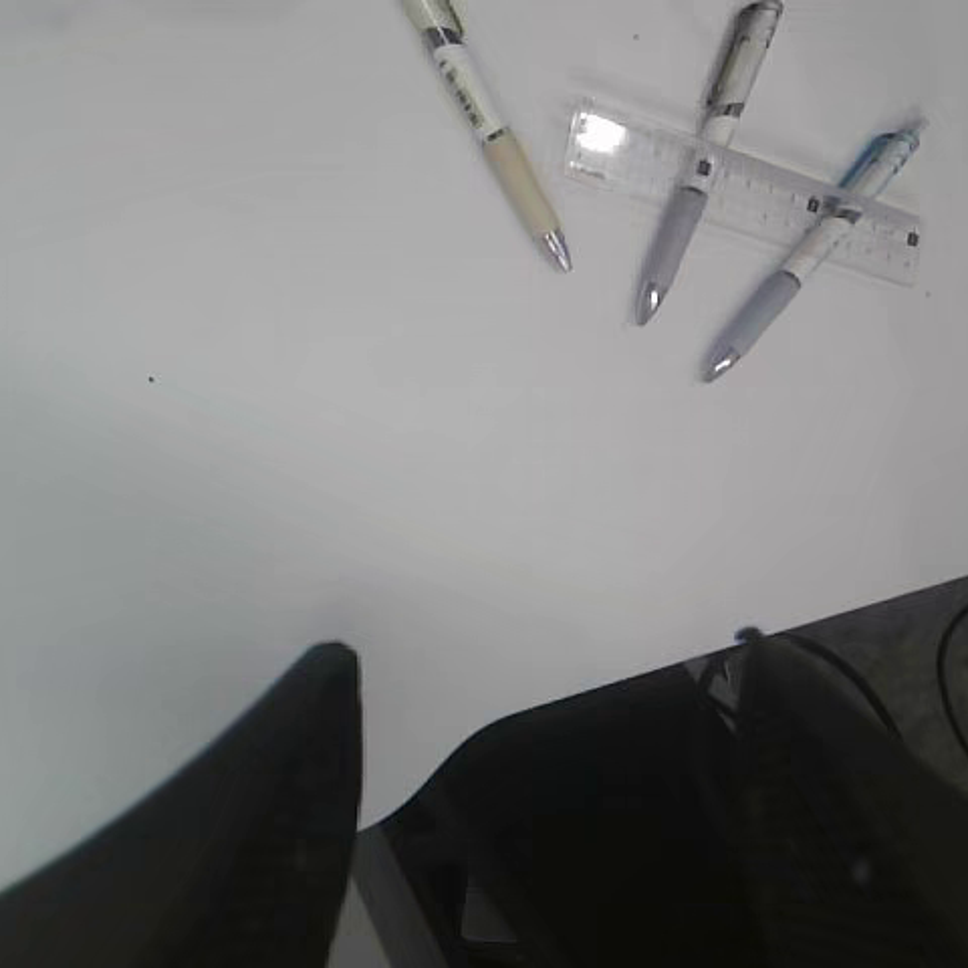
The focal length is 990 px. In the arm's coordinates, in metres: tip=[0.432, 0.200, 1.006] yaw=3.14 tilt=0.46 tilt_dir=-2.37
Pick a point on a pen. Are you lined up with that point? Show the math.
Pen: pixel (462, 79)
Spot straight below the gripper: (311, 508)
Gap right in the picture ≈ 0.052 m
Gap up in the picture ≈ 0.150 m
Picture right, in the arm's axes = (cos(yaw), sin(yaw)) = (cos(3.14), sin(3.14)) = (-1.000, 0.002)
Picture up, in the arm's axes = (-sin(yaw), cos(yaw)) = (-0.002, -1.000)
Move = gap right * picture right + gap up * picture up = 0.052 * (-1.000, 0.002) + 0.150 * (-0.002, -1.000) = (-0.052, -0.150) m
New position = tip + move = (0.432, 0.200) + (-0.052, -0.150) = (0.380, 0.050) m
Length of the move = sqrt((-0.052)^2 + (-0.150)^2) = 0.159 m
Lined up (within 0.02 m)? 0.159 >= 0.02, so no
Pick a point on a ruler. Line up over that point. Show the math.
Ruler: pixel (620, 152)
Spot straight below the gripper: (311, 508)
Gap right in the picture ≈ 0.116 m
Gap up in the picture ≈ 0.132 m
Picture right, in the arm's axes = (cos(yaw), sin(yaw)) = (cos(3.14), sin(3.14)) = (-1.000, 0.002)
Picture up, in the arm's axes = (-sin(yaw), cos(yaw)) = (-0.002, -1.000)
Move = gap right * picture right + gap up * picture up = 0.116 * (-1.000, 0.002) + 0.132 * (-0.002, -1.000) = (-0.116, -0.132) m
New position = tip + move = (0.432, 0.200) + (-0.116, -0.132) = (0.316, 0.068) m
Length of the move = sqrt((-0.116)^2 + (-0.132)^2) = 0.176 m
Already lined up (within 0.02 m)? 0.176 >= 0.02, so no
